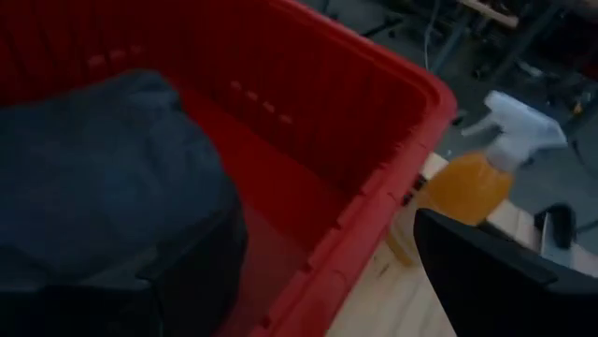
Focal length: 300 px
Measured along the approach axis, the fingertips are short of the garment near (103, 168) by 16.1 cm.
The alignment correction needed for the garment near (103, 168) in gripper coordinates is 19.2 cm to the left and 3.6 cm down.
